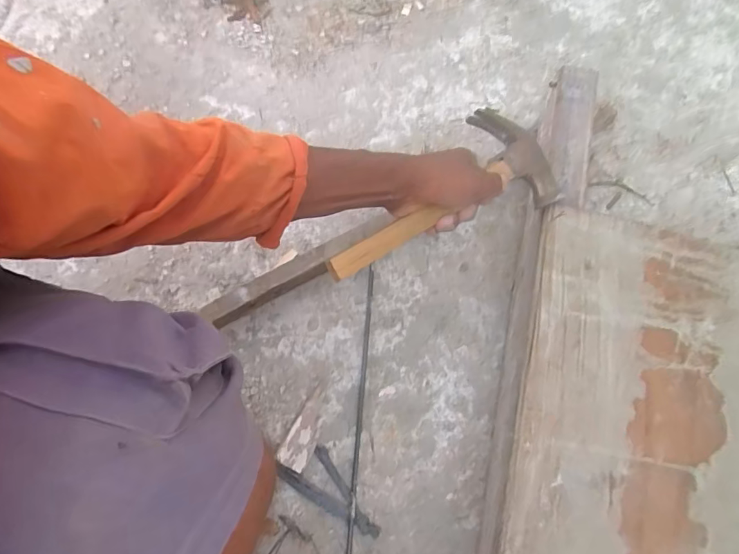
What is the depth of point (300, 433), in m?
0.53
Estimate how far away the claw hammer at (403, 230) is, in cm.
45.6
